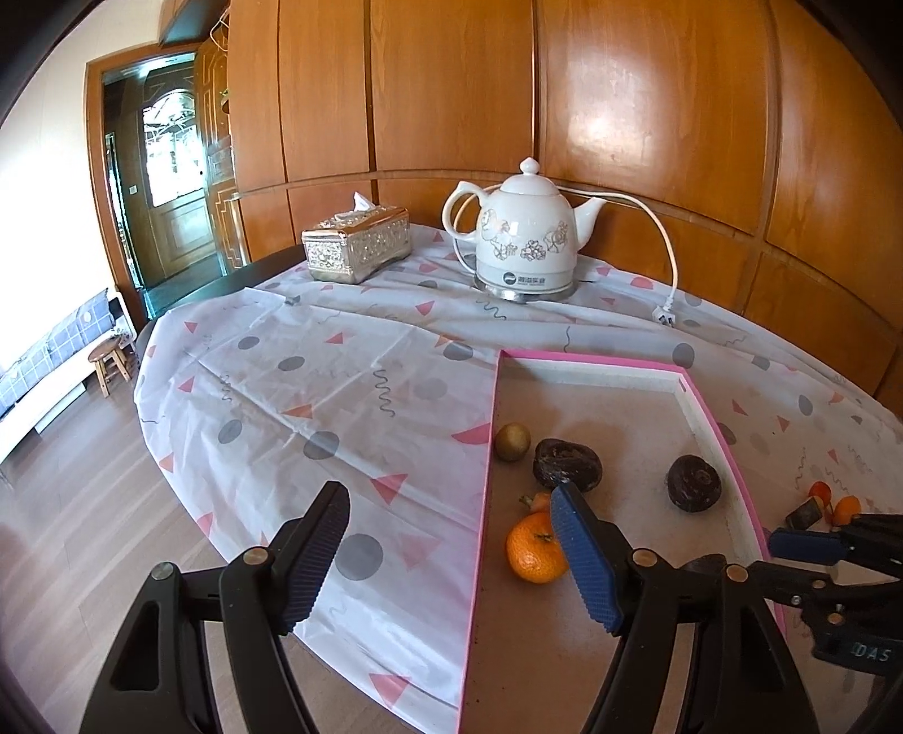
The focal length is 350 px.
**What's the actual width across the small yellow-green fruit at x=512, y=439?**
2.5cm

**Is the orange fruit at x=537, y=559 nearer the camera than the small yellow-green fruit at x=512, y=439, or is it the reverse?**
the orange fruit

